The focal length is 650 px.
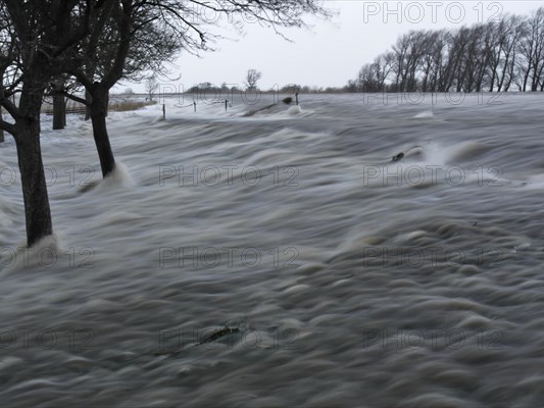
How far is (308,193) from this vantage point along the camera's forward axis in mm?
11499

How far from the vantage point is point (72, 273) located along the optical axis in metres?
8.44

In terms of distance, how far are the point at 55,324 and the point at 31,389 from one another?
4.98ft

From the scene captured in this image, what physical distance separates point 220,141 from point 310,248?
1482 cm

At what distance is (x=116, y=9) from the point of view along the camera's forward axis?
14.7 m

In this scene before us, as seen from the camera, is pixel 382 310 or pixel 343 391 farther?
pixel 382 310

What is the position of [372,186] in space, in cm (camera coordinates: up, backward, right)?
(30, -1117, 171)

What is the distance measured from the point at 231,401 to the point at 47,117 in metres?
45.5

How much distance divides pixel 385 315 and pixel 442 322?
0.50 metres

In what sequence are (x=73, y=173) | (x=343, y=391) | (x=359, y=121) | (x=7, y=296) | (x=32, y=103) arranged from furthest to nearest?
(x=359, y=121)
(x=73, y=173)
(x=32, y=103)
(x=7, y=296)
(x=343, y=391)

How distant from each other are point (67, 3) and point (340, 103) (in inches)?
1231

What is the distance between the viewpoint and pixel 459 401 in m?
4.18

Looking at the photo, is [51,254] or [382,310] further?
[51,254]

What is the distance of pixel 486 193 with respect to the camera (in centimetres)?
956

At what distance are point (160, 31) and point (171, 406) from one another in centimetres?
1572

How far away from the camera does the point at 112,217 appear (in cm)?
1193

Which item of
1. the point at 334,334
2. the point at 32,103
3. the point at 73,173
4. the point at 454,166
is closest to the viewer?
the point at 334,334

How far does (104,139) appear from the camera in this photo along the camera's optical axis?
1611cm

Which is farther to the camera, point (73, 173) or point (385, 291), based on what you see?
point (73, 173)

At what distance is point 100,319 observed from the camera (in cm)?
648

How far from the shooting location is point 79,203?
14170mm

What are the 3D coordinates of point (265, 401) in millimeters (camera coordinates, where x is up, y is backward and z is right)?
(-1351, -4465, -42)

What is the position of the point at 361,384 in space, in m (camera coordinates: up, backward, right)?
(-1.25, -4.52, 0.62)
